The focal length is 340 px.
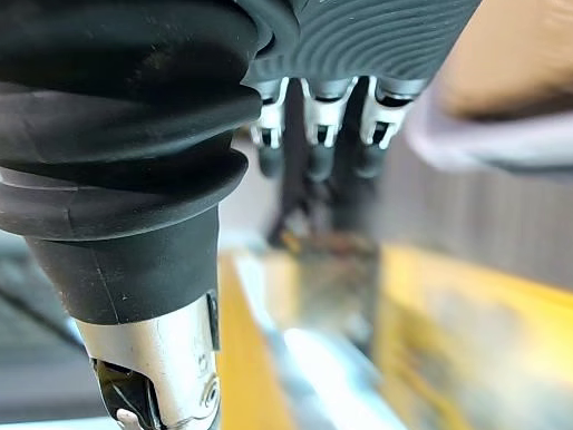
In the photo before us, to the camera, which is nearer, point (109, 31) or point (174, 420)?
point (109, 31)

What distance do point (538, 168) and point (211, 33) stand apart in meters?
0.28

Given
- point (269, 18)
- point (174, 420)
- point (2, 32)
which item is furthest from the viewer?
point (174, 420)

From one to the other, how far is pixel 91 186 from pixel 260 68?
50 millimetres

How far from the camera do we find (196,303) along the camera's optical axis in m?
0.08

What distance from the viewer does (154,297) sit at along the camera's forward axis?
7.2 cm

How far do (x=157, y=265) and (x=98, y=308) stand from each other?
0.055 feet

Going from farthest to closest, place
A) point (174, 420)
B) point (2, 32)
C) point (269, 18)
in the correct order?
point (174, 420) → point (269, 18) → point (2, 32)

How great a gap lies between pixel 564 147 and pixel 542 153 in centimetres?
1.8

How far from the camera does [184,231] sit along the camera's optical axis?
6.8 centimetres

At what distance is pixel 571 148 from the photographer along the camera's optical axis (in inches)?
8.18

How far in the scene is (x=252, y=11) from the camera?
59 mm

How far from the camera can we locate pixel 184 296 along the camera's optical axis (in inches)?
2.93

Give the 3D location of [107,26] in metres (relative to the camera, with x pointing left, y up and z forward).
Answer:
(0.023, 0.024, 0.044)

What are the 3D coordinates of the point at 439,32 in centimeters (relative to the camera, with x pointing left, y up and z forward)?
(-3.1, 3.6, 7.0)

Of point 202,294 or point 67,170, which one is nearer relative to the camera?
point 67,170

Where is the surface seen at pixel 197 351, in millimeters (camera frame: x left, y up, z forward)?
(22, -34, 81)

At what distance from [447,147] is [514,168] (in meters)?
0.05

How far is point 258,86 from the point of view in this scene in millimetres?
107

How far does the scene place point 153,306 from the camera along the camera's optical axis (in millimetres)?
73

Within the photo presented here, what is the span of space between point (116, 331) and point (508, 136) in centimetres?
26.4

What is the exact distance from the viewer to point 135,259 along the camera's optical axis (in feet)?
0.22

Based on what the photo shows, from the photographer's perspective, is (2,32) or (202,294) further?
(202,294)
